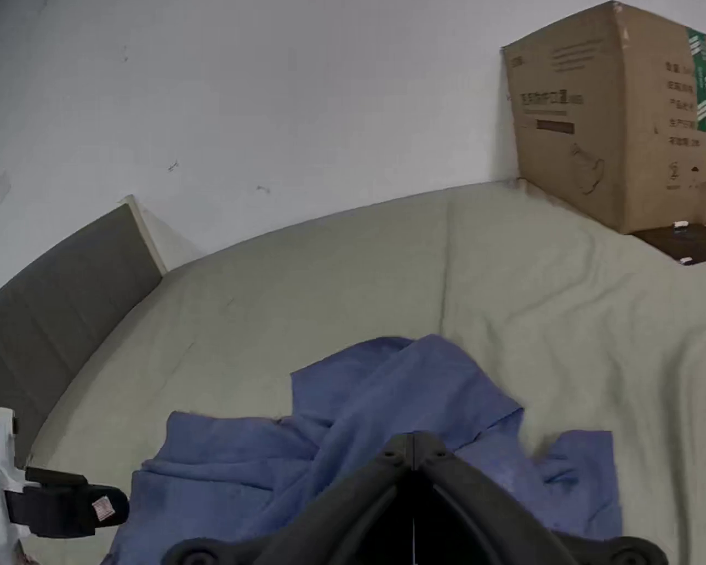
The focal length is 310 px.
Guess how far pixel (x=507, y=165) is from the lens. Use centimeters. Its depth is about 99.8cm.
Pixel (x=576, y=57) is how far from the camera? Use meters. I'd estimate 0.454m.
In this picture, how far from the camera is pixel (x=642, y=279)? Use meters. 0.339m from the camera.
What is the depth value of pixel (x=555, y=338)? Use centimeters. It's about 31.3cm away.
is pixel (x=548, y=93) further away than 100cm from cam No
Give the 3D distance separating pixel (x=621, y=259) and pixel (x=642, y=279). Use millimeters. 71mm or so.
